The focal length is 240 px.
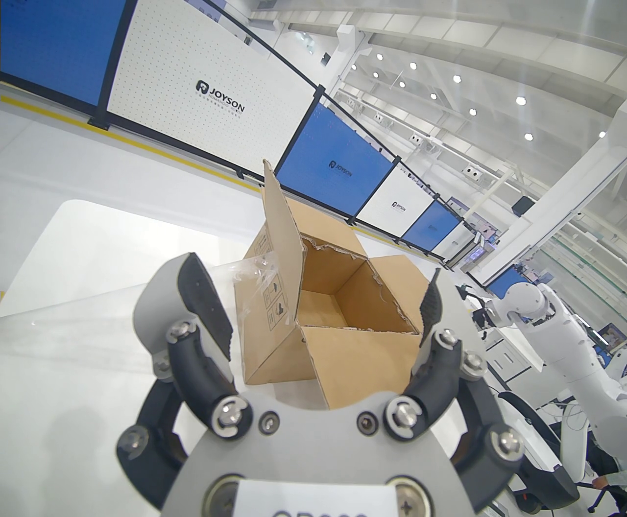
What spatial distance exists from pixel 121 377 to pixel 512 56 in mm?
6921

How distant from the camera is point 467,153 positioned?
6.069 metres

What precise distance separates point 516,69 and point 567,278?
15.072 ft

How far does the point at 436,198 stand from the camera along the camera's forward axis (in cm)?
368.9

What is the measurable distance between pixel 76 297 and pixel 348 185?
2.941m

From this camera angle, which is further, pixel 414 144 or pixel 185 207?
pixel 414 144

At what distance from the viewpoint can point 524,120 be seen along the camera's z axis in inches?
189.05

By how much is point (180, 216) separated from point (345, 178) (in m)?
1.978

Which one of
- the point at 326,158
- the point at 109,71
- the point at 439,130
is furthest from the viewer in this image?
the point at 439,130

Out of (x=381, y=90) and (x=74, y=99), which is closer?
(x=74, y=99)

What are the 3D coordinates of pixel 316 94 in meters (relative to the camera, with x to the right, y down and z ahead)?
(-0.023, -1.515, 2.110)

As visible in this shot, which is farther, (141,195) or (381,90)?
(381,90)

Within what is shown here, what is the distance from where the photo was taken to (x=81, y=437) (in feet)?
0.717

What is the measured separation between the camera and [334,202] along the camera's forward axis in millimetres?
3096

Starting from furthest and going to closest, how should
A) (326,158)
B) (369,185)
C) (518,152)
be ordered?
(518,152), (369,185), (326,158)

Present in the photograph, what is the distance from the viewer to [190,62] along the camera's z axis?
5.338ft

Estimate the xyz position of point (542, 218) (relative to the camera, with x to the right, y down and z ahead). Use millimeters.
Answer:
(4378, -786, 4345)

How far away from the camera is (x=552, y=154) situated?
4802 mm

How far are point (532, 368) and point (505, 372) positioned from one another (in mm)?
252

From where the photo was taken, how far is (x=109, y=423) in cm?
24.1

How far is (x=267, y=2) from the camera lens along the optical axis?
5.084m

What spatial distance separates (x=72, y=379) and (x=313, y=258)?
1.404ft

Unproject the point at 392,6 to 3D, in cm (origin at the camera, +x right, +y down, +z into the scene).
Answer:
(168.1, -577.7, 491.6)
